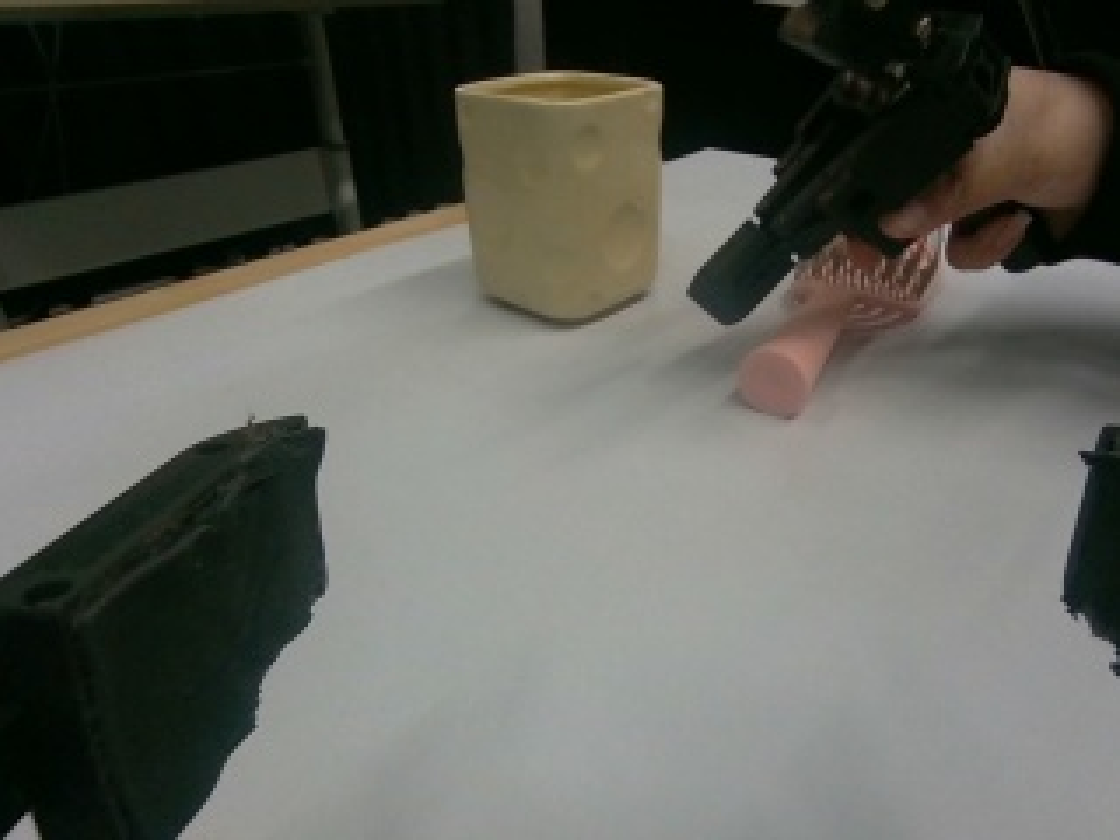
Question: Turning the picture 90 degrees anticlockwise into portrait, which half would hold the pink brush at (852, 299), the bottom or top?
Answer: top

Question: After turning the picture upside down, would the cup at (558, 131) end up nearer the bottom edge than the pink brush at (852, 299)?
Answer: yes

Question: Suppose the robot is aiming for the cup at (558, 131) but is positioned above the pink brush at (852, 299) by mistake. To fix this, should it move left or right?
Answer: left

